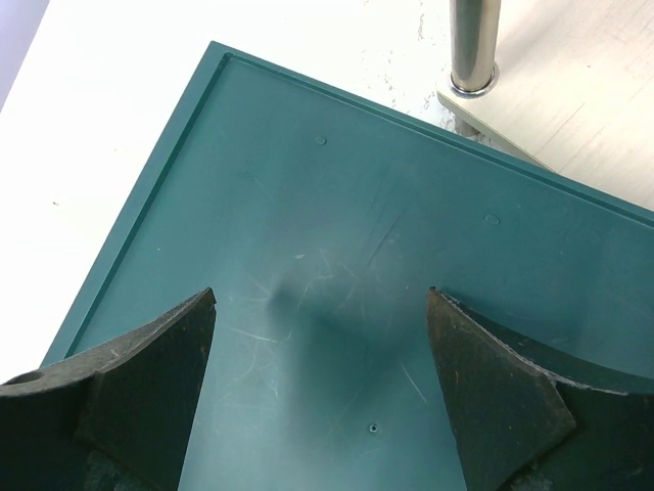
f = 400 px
| farther object (pixel (62, 228) | pixel (366, 318)) | Pixel (62, 228) |
| pixel (559, 79) depth estimate | 0.237 m |
| sensor-to-pixel (66, 308) distance | 0.433 m |
| farther item, pixel (519, 177) vs pixel (199, 262) | Pixel (199, 262) |
| pixel (197, 298) range from camera | 0.136 m |
